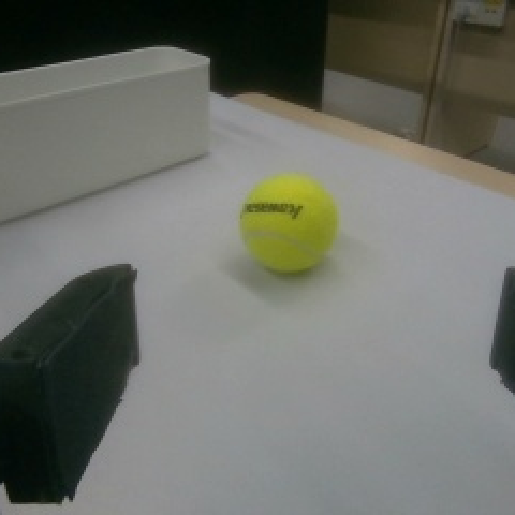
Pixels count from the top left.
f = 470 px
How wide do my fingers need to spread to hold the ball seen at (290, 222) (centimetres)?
about 6.3 centimeters

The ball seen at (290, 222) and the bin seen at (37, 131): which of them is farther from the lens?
the bin

